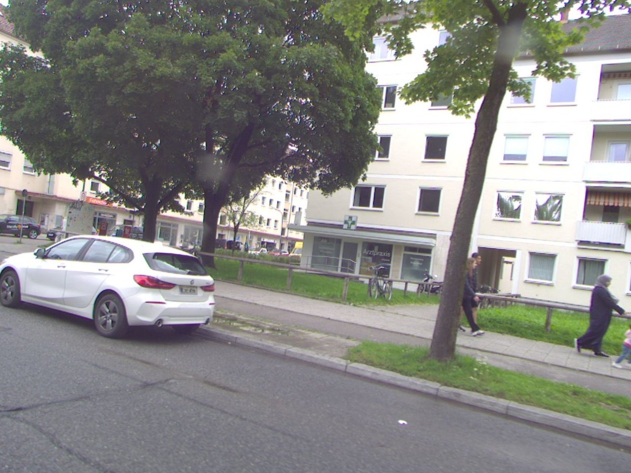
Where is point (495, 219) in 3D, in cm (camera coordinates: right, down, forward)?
(952, -84, 2728)

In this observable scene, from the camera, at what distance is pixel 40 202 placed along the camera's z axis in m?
42.7

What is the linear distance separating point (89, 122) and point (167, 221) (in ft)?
130

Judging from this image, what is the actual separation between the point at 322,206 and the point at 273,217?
138 ft

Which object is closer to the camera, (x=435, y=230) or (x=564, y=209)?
(x=564, y=209)

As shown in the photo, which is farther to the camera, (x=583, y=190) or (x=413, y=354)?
(x=583, y=190)

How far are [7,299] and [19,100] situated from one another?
45.0 ft

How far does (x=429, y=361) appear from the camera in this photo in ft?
24.7

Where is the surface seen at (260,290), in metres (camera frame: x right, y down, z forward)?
(-1.68, 1.59, 15.39)

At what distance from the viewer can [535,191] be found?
26.5m

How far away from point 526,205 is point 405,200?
6427 mm

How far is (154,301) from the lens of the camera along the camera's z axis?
7071 millimetres

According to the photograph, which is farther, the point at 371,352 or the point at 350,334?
the point at 350,334

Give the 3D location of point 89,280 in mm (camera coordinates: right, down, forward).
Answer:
(-3444, 642, 7525)

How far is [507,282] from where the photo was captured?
41342 mm

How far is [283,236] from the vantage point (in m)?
75.7

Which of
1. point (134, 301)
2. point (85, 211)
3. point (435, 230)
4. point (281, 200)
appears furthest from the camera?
point (281, 200)

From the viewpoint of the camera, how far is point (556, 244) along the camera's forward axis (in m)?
25.9

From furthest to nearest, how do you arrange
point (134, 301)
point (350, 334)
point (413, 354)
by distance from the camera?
point (350, 334) → point (413, 354) → point (134, 301)

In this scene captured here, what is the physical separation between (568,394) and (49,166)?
82.1ft

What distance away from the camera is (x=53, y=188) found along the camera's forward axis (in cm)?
4259

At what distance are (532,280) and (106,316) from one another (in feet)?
78.1

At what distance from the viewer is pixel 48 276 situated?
804 centimetres
